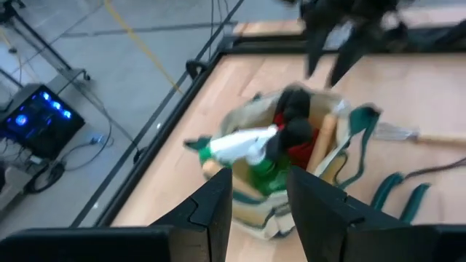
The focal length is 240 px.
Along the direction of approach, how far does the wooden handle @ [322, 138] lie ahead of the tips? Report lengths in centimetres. 16.6 centimetres
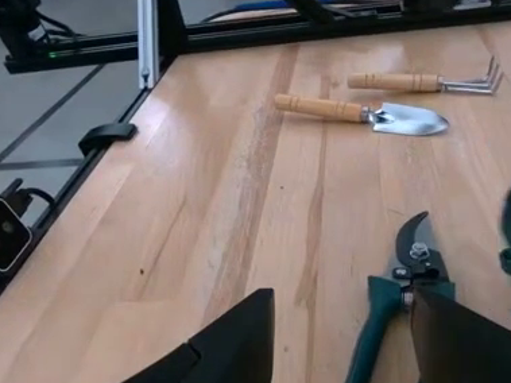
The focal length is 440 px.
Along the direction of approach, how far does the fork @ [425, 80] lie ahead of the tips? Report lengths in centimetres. 38.3 centimetres
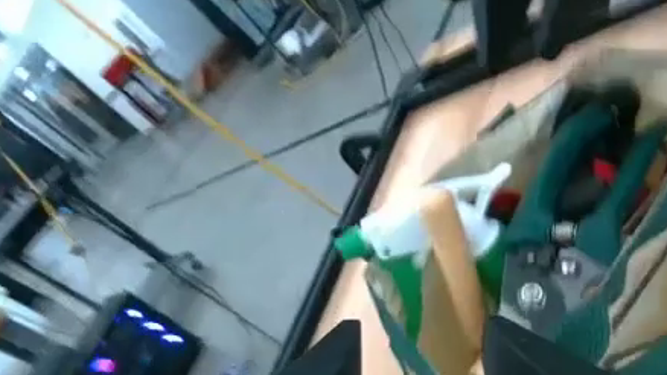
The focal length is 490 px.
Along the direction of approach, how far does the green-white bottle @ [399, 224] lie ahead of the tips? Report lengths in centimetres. 14.6 centimetres
